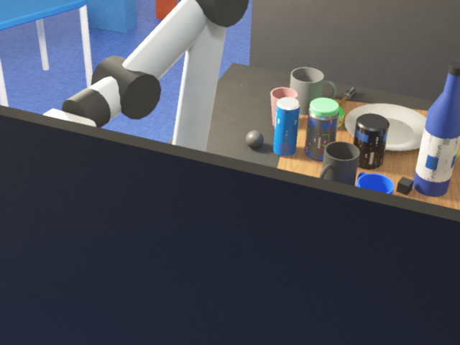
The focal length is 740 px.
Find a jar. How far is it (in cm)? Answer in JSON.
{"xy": [320, 126], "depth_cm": 166.1}
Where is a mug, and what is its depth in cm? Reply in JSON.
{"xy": [340, 167], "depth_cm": 154.4}
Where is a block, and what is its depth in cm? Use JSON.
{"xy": [405, 185], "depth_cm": 160.9}
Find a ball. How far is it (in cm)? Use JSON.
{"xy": [254, 139], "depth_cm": 172.7}
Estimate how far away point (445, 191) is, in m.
1.62
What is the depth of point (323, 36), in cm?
218.2
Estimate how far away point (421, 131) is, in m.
1.82
